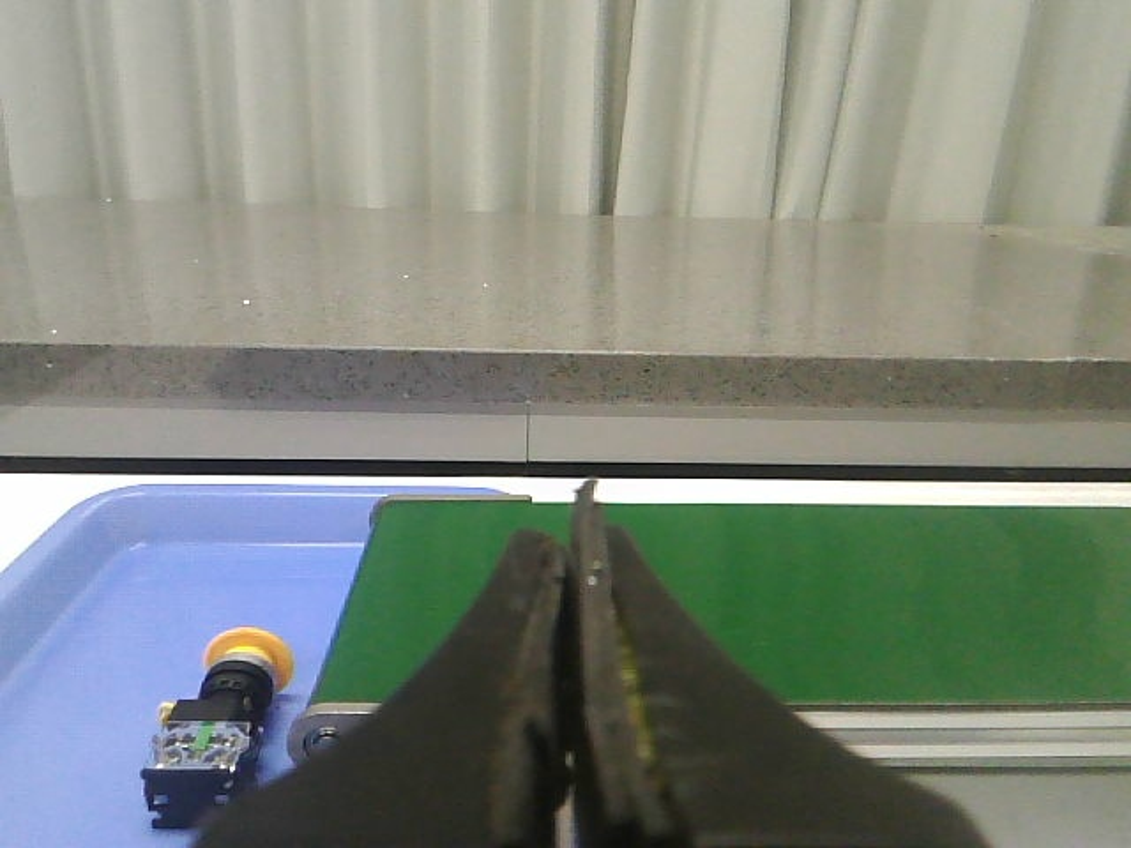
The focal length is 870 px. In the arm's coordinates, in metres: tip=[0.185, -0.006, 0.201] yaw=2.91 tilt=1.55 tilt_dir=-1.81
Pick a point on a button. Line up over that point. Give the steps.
Button: pixel (218, 721)
Spot straight below the gripper: below the image
Offset right in the image: about -0.120 m
Offset up in the image: about 0.173 m
Image right, in the arm's axes = (cos(yaw), sin(yaw)) = (cos(2.91), sin(2.91)) = (-0.973, 0.230)
Image up, in the arm's axes = (-sin(yaw), cos(yaw)) = (-0.230, -0.973)
Move = offset right * image right + offset up * image up = -0.120 * (-0.973, 0.230) + 0.173 * (-0.230, -0.973) = (0.077, -0.196) m
Target = tip + move = (0.185, -0.006) + (0.077, -0.196) = (0.262, -0.202) m
Length of the move = sqrt(0.077^2 + (-0.196)^2) = 0.211 m
Lined up to begin with (within 0.02 m)? 0.211 >= 0.02, so no
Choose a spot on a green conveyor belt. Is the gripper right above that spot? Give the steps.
Green conveyor belt: pixel (796, 592)
Spot straight below the gripper: below the image
Offset right in the image: about 0.110 m
Offset up in the image: about 0.214 m
Image right, in the arm's axes = (cos(yaw), sin(yaw)) = (cos(2.91), sin(2.91)) = (-0.973, 0.230)
Image up, in the arm's axes = (-sin(yaw), cos(yaw)) = (-0.230, -0.973)
Move = offset right * image right + offset up * image up = 0.110 * (-0.973, 0.230) + 0.214 * (-0.230, -0.973) = (-0.156, -0.183) m
Target = tip + move = (0.185, -0.006) + (-0.156, -0.183) = (0.029, -0.189) m
Length of the move = sqrt((-0.156)^2 + (-0.183)^2) = 0.240 m
Lined up (within 0.02 m)? 0.240 >= 0.02, so no
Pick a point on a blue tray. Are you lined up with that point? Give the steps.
Blue tray: pixel (106, 603)
Spot straight below the gripper: below the image
Offset right in the image: about -0.219 m
Offset up in the image: about 0.288 m
Image right, in the arm's axes = (cos(yaw), sin(yaw)) = (cos(2.91), sin(2.91)) = (-0.973, 0.230)
Image up, in the arm's axes = (-sin(yaw), cos(yaw)) = (-0.230, -0.973)
Move = offset right * image right + offset up * image up = -0.219 * (-0.973, 0.230) + 0.288 * (-0.230, -0.973) = (0.147, -0.331) m
Target = tip + move = (0.185, -0.006) + (0.147, -0.331) = (0.332, -0.337) m
Length of the move = sqrt(0.147^2 + (-0.331)^2) = 0.362 m
Lined up (within 0.02 m)? 0.362 >= 0.02, so no
